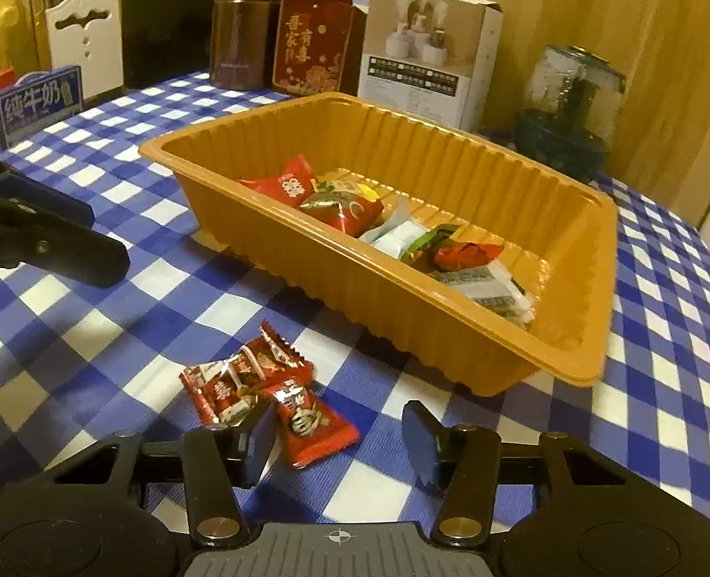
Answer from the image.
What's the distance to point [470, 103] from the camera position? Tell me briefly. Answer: The depth of point [470, 103] is 434 mm.
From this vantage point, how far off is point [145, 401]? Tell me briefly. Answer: Along the camera's viewing axis, point [145, 401] is 165 mm out.
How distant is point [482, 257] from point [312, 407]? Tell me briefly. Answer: As the crow flies, point [312, 407] to point [482, 257] is 156 mm.
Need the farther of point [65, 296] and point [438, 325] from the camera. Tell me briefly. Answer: Of point [65, 296] and point [438, 325], the more remote from the camera is point [65, 296].
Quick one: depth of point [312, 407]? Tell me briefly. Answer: The z-distance from the camera to point [312, 407] is 159 mm.
